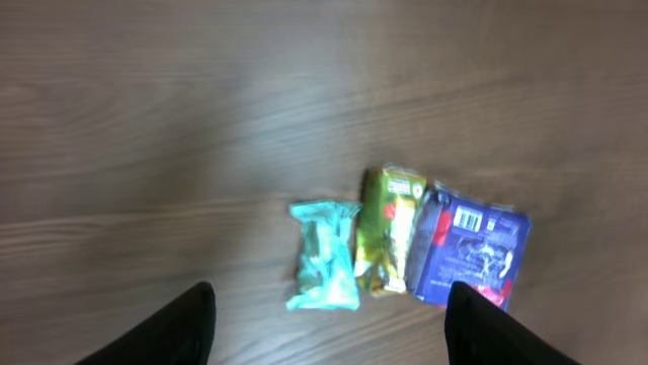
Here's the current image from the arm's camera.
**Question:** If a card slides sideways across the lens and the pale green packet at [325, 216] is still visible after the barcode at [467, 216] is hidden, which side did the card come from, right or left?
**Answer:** Right.

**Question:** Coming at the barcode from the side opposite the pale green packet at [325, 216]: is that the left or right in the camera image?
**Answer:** Right.

